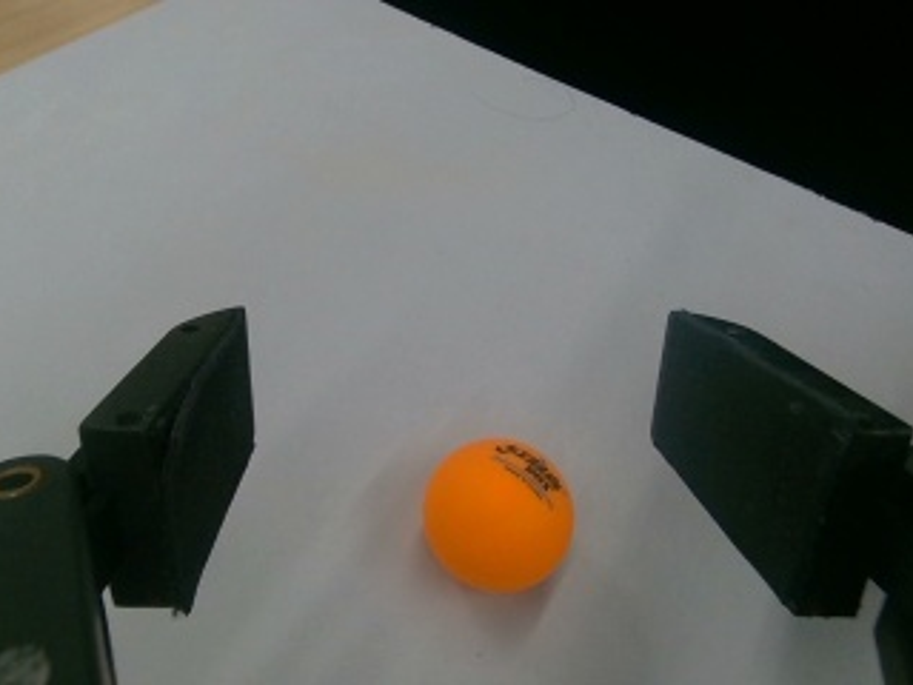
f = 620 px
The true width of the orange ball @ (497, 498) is 37 mm.
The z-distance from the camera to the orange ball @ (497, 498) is 151 mm.
